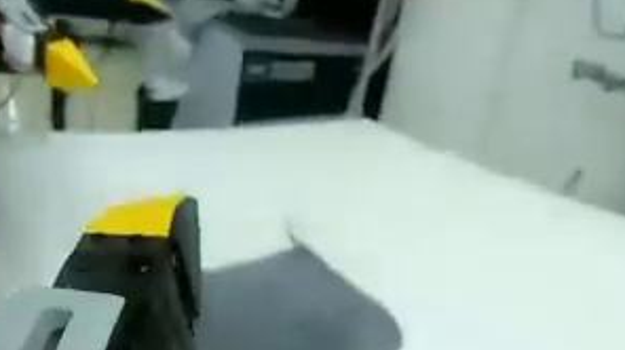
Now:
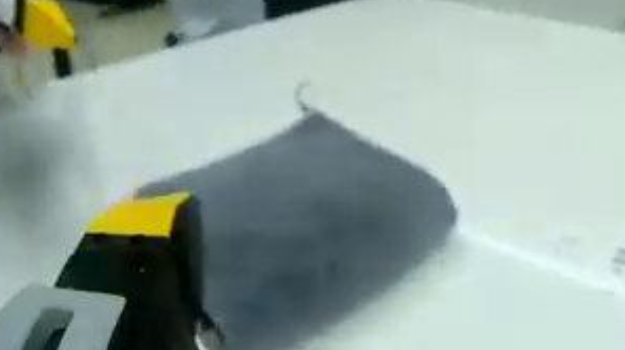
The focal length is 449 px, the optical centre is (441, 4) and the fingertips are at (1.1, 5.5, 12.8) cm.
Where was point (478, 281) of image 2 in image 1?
out of view
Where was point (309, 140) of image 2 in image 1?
[297, 268]
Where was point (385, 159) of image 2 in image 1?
[351, 290]
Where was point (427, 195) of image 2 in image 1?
[381, 322]
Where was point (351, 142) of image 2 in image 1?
[326, 273]
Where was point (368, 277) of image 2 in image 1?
out of view
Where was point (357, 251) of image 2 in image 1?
out of view
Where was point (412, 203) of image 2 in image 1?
[368, 327]
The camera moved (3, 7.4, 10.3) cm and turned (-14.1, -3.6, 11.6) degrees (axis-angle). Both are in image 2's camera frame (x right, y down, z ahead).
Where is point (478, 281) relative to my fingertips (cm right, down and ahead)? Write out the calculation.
Same point in image 1: out of view, so can't triangulate
Depth ≈ 25.6 cm
Right of the camera ≈ 2.4 cm
Down from the camera ≈ 18.4 cm
Offset = (right, down, depth) - fingertips = (2.4, 18.4, 25.6) - (1.1, 5.5, 12.8) = (1.3, 12.9, 12.8) cm
Between the fingers? no
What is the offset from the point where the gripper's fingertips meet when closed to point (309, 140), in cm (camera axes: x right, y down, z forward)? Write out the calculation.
Same point in image 1: (297, 268)
Lens distortion: too large to triangulate
Depth ≈ 33.5 cm
Right of the camera ≈ -10.5 cm
Down from the camera ≈ 10.8 cm
Offset = (right, down, depth) - fingertips = (-10.5, 10.8, 33.5) - (1.1, 5.5, 12.8) = (-11.6, 5.3, 20.7) cm
Between the fingers? no
